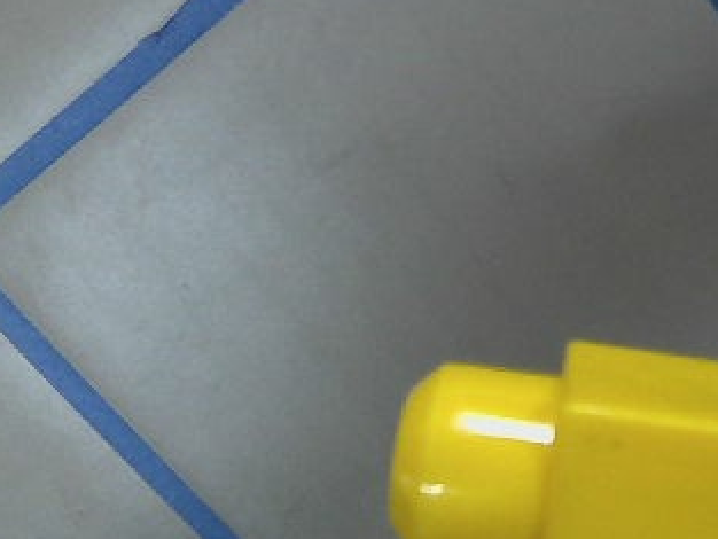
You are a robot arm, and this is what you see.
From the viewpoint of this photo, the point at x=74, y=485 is 39.9 centimeters away.
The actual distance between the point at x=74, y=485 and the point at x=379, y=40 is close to 19.3 centimeters.
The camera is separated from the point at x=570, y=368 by 14.3 centimeters.
